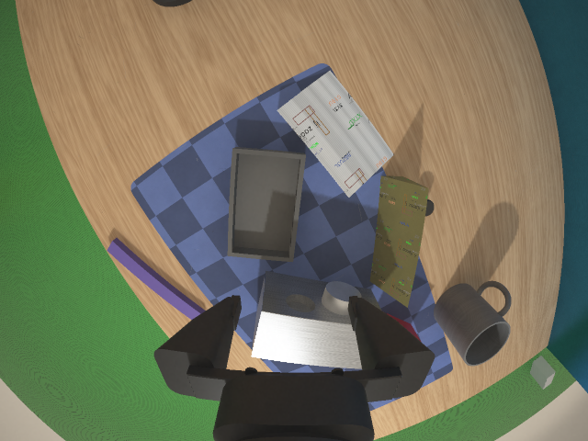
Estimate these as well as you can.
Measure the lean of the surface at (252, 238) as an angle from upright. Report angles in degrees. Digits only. 90
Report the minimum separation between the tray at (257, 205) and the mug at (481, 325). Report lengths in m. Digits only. 0.26
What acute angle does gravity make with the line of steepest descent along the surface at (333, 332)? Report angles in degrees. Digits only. 90
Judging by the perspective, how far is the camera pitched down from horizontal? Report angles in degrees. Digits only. 71
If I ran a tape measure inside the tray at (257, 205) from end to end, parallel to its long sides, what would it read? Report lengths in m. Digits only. 0.12
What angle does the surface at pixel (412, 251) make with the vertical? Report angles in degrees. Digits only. 24
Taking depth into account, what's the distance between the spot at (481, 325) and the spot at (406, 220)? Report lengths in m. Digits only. 0.19
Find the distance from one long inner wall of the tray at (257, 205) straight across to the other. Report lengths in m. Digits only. 0.07
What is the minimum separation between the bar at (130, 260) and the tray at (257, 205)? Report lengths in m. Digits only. 0.11
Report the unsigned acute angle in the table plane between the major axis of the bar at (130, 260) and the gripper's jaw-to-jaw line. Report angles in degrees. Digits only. 44
